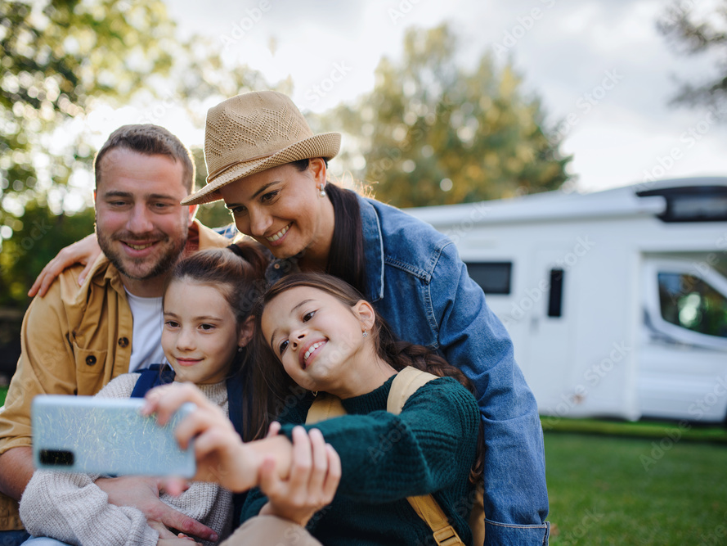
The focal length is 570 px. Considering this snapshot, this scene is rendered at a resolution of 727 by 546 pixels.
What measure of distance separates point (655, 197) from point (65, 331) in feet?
25.1

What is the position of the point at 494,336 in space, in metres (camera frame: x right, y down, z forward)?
(0.51, 0.25, 2.23)

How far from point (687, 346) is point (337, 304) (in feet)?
23.7

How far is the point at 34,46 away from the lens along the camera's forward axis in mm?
13043

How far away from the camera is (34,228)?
44.5 ft

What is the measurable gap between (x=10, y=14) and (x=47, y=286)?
1330cm

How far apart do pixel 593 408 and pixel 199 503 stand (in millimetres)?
6900

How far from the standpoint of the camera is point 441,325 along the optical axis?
7.72 ft

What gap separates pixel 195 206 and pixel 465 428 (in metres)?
1.70

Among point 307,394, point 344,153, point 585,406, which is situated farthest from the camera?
point 344,153

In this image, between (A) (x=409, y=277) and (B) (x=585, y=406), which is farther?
(B) (x=585, y=406)

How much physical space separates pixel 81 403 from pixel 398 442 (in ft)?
2.37

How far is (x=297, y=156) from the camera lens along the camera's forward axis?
2270 mm

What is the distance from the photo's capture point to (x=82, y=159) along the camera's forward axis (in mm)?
14582

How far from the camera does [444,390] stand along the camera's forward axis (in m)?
1.77

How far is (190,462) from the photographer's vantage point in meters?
1.06

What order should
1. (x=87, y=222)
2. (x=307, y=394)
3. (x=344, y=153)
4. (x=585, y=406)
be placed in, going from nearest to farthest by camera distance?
1. (x=307, y=394)
2. (x=585, y=406)
3. (x=87, y=222)
4. (x=344, y=153)

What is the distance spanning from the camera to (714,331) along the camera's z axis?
301 inches

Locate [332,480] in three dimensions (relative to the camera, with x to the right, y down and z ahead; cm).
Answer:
(-7, 45, 123)

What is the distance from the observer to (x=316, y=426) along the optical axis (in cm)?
132

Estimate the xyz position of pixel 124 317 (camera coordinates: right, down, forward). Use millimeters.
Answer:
(-1087, 201, 2570)

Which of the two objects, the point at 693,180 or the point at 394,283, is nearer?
the point at 394,283

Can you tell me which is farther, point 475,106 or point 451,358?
point 475,106
